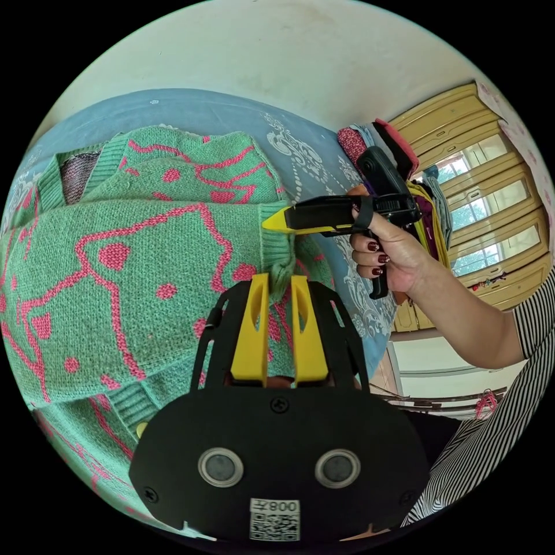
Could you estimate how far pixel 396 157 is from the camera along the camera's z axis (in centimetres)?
63.3

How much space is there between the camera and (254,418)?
43 millimetres

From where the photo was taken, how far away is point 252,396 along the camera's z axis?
0.049m

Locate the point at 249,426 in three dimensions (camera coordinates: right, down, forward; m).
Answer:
(-0.010, 0.048, 0.040)

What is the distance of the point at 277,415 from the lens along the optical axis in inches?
1.73

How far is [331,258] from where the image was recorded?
345 millimetres

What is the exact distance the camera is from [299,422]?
0.042m

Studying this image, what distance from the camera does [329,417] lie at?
4.3cm

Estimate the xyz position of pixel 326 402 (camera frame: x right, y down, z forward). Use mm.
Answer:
(17, 43, 47)

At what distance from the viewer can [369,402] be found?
0.045 metres

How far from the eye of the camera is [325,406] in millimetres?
46
